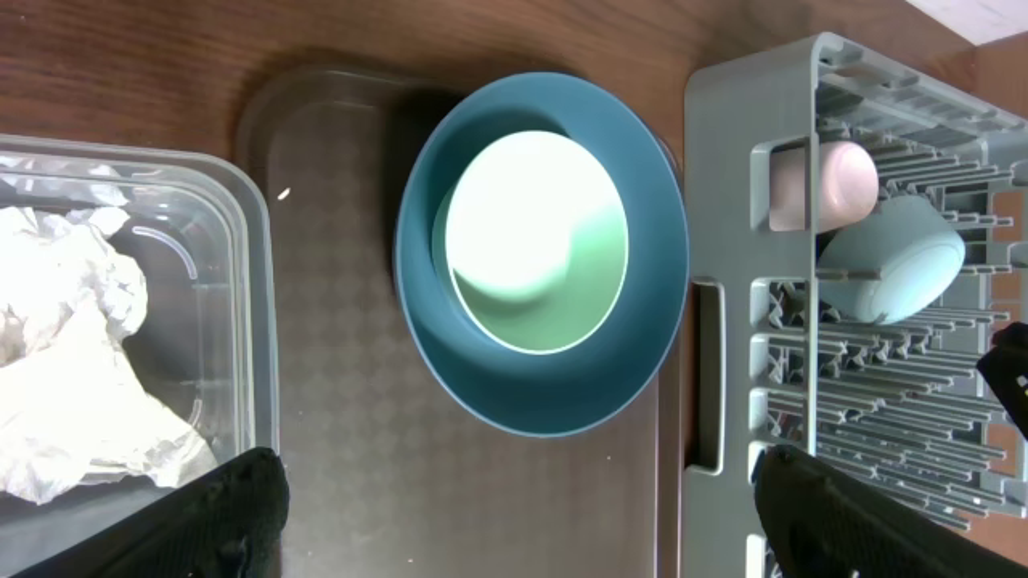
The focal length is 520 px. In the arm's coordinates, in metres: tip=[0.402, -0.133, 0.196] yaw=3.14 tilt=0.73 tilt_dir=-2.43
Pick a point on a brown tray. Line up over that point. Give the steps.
Brown tray: pixel (434, 496)
Going straight down, the gripper lands at: (292, 352)
Offset right in the picture: about 0.078 m
Offset up in the picture: about -0.090 m
Picture right, in the arm's axes = (cos(yaw), sin(yaw)) = (cos(3.14), sin(3.14)) = (-1.000, 0.002)
Picture up, in the arm's axes = (-sin(yaw), cos(yaw)) = (-0.002, -1.000)
Move = offset right * picture right + offset up * picture up = 0.078 * (-1.000, 0.002) + (-0.090) * (-0.002, -1.000) = (-0.078, 0.090) m
Goal = tip + move = (0.402, -0.133) + (-0.078, 0.090) = (0.324, -0.043) m
Distance to move = sqrt((-0.078)^2 + 0.090^2) = 0.119 m
Already lined up (within 0.02 m)? 0.119 >= 0.02, so no
